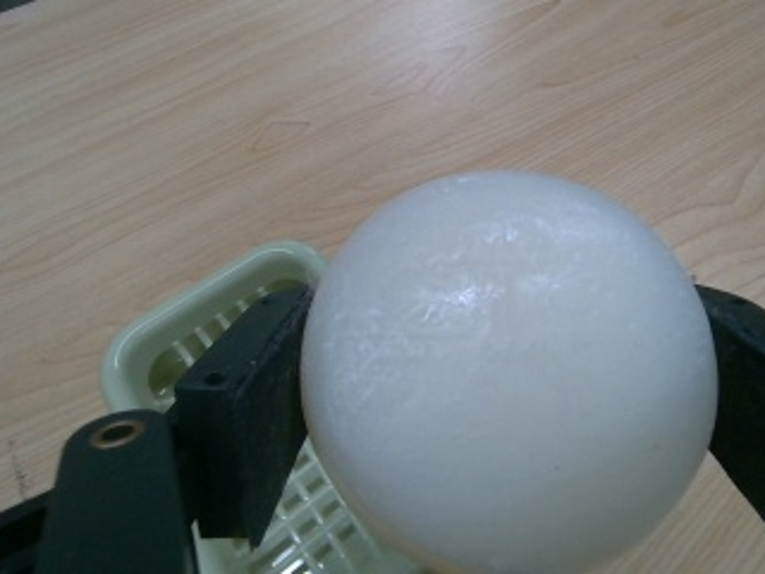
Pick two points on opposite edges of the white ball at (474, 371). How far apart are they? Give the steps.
Real size ~ 6.0 cm
Opposite edges: (302, 371), (713, 371)
Size in pixels = 713 - 302 = 411 px
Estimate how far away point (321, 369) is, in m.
0.074
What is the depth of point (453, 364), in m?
0.068
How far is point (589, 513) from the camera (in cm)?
6.6
